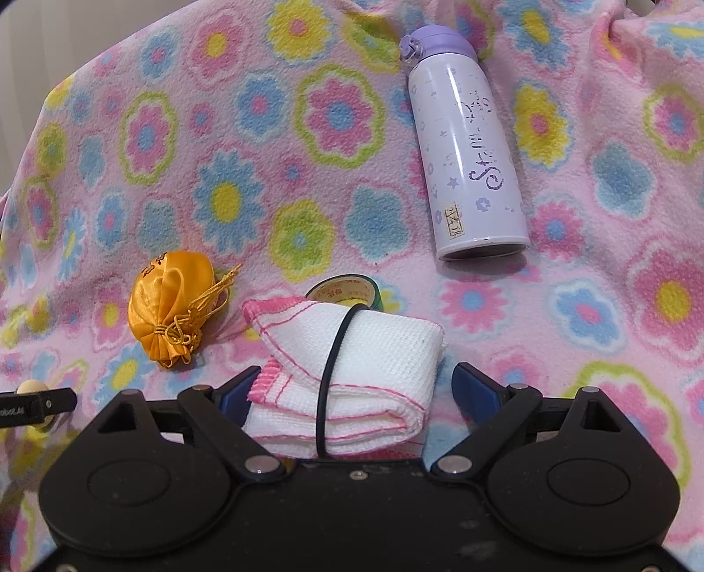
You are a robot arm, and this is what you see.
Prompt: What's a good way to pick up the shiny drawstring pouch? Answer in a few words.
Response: Grip its gathered neck gently

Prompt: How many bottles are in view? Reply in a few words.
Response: Just one bottle

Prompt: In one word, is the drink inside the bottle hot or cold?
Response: Unknown

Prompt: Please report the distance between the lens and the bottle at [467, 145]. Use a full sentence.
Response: By my estimate, the bottle at [467, 145] is 0.184m from the camera.

